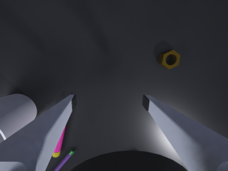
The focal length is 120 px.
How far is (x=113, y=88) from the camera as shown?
22.1cm

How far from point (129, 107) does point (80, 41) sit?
0.14 metres

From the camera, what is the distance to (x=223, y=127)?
0.847 ft

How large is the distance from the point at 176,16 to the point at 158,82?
0.10 metres

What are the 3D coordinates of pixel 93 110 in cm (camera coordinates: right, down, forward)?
(-3.9, 4.6, 23.0)

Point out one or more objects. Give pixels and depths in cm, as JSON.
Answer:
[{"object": "pencil", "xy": [65, 160], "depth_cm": 24.9}, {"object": "nut", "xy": [173, 61], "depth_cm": 20.8}]

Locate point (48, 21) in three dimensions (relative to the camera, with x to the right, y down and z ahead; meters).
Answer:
(-0.101, -0.099, 0.184)

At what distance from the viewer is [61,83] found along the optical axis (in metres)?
0.21

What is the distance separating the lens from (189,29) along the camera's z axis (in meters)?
0.20

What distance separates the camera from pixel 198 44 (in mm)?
210

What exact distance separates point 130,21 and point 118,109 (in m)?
0.15

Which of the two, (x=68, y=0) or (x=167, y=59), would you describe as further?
(x=167, y=59)

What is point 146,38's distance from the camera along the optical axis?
0.20m

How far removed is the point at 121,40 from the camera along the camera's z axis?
0.655ft

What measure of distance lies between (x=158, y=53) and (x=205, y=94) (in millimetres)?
115

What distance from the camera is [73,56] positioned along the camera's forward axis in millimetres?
201
